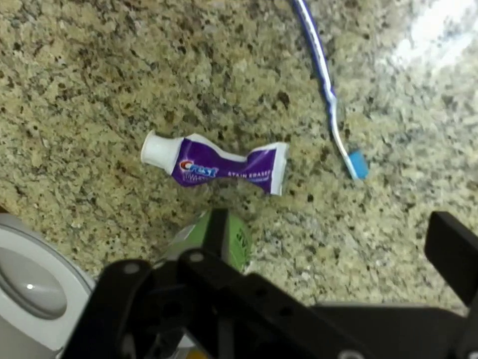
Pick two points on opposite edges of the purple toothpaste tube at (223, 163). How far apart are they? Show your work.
Physical size ≈ 12.7 cm
Edge pixels: (140, 155), (284, 169)
Size in pixels = √((284 - 140)² + (169 - 155)²) = 145 px
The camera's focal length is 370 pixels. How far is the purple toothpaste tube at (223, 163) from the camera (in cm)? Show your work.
Depth = focal length · physical size / size in pixels = 370 · 12.7 / 145 = 32.4 cm
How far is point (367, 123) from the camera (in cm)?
30.4
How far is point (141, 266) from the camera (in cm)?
10.8
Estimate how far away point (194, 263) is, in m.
0.112
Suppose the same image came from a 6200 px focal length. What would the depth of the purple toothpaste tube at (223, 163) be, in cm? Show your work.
Depth = focal length · physical size / size in pixels = 6200 · 12.7 / 145 = 543.0 cm
